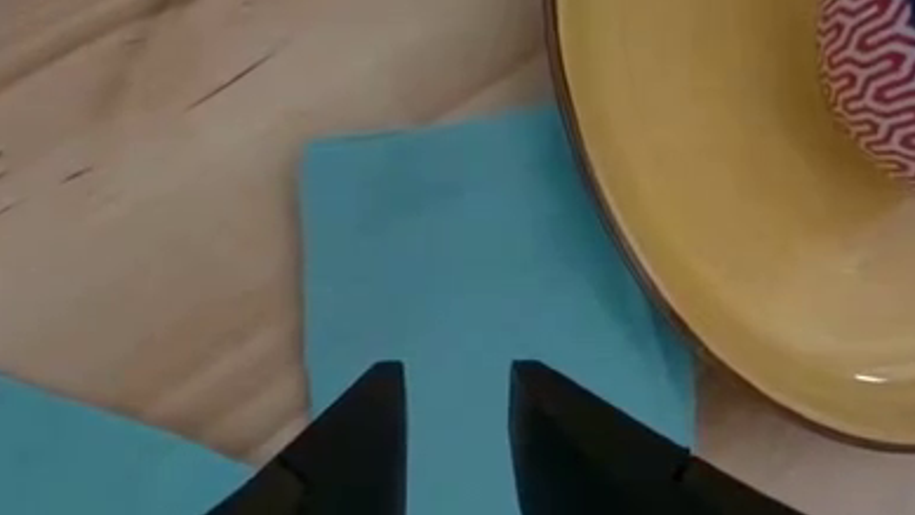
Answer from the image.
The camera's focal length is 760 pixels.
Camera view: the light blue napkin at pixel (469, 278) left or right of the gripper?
right
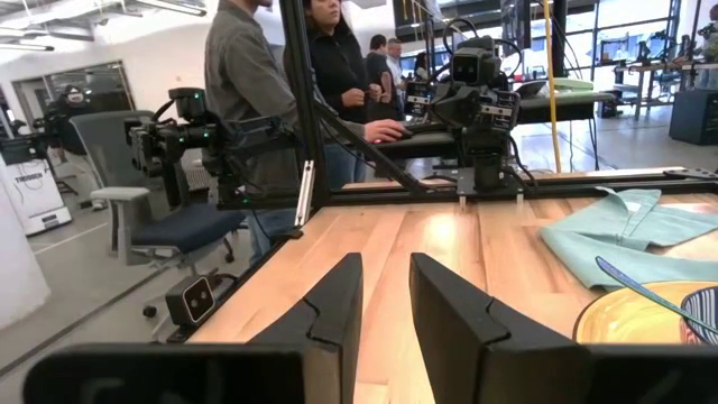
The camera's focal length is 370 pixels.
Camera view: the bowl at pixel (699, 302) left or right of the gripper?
right
